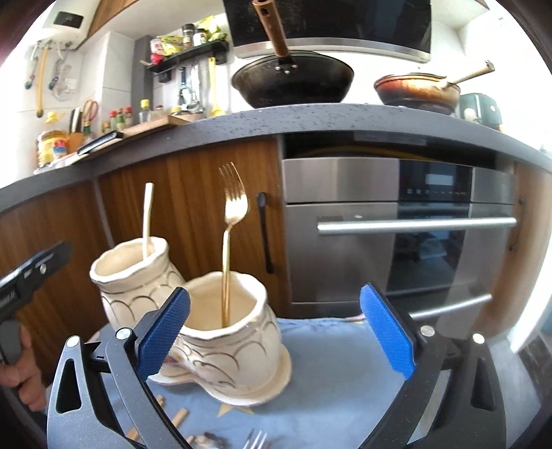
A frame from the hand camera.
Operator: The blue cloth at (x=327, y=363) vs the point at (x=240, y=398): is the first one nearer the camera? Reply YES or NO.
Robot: NO
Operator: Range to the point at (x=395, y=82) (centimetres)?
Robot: 44.2 centimetres
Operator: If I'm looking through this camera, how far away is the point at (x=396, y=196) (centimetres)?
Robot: 33.0 centimetres
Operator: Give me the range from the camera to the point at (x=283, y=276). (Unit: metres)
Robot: 0.413 metres
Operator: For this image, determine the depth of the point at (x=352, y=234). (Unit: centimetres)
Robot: 32.0 centimetres
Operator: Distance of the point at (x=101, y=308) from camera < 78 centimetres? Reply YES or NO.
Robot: YES
